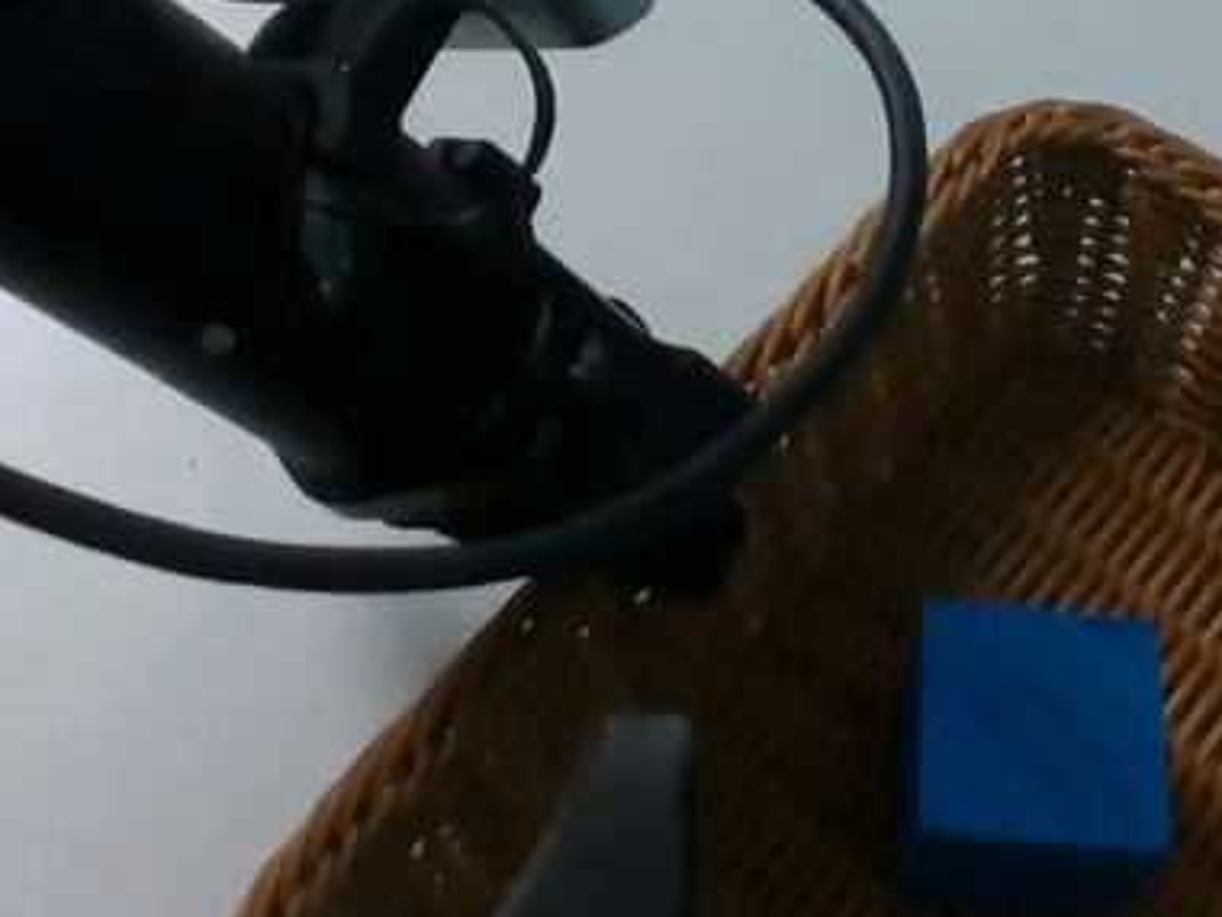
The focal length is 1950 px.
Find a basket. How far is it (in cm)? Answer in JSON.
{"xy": [1139, 397], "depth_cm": 49.0}
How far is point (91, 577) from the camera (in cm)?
46.7
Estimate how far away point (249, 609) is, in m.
0.46
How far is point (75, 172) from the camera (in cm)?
29.3
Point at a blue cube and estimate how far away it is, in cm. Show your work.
Pixel: (1033, 719)
Opposite edges: (1030, 912), (1045, 613)
Size in pixels = sqrt((1045 - 1030)**2 + (912 - 613)**2) = 299 px
Real size ~ 6.4 cm
Depth = focal length * real size / size in pixels = 1950 * 6.4 / 299 = 41.7 cm
